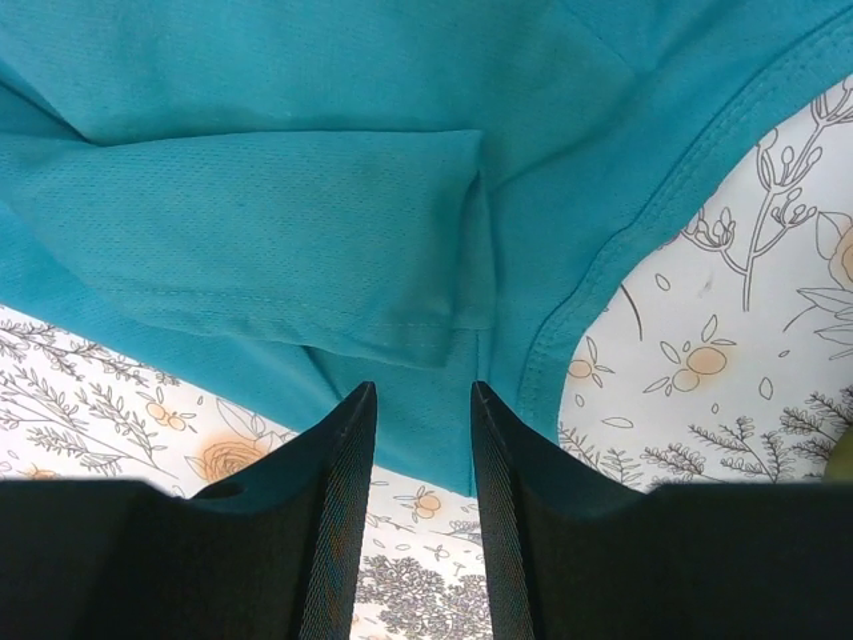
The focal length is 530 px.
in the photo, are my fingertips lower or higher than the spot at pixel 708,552 higher
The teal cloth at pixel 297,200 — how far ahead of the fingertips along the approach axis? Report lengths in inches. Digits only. 2.0
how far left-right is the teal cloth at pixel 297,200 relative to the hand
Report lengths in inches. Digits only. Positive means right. -1.5
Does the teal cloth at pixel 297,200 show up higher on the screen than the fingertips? yes
